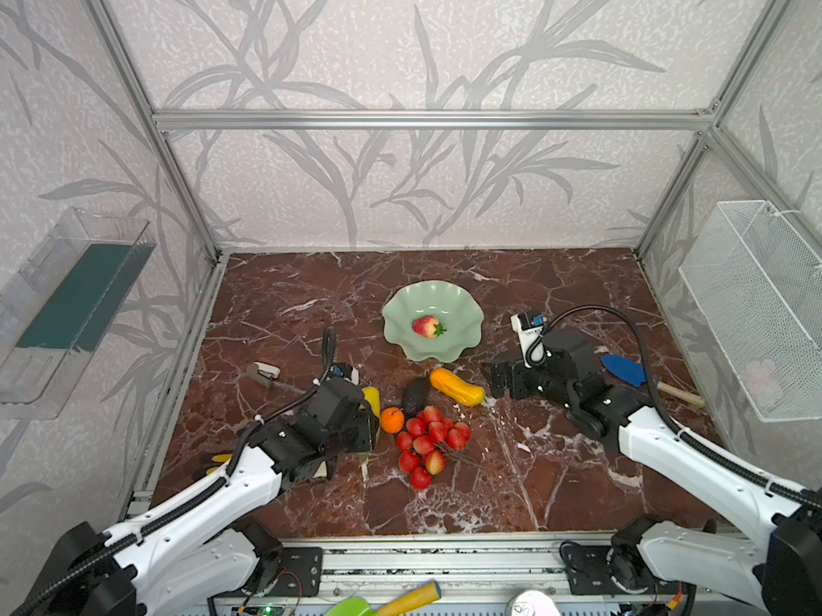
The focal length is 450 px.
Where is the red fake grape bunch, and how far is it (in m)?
(426, 438), 0.839 m
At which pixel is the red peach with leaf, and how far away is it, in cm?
(429, 327), 102.9 cm
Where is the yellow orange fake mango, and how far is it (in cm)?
(470, 395), 92.4 cm
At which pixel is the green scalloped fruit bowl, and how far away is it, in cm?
(455, 308), 108.3 cm
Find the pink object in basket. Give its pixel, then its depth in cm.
(760, 377), 75.2 cm
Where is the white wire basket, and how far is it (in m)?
(773, 336), 0.813 m
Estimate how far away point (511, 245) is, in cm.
127.5
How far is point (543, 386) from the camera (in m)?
0.711
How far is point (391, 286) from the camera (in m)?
1.159
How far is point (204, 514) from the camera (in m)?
0.480
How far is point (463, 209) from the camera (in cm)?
118.9
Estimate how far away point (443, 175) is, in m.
1.106
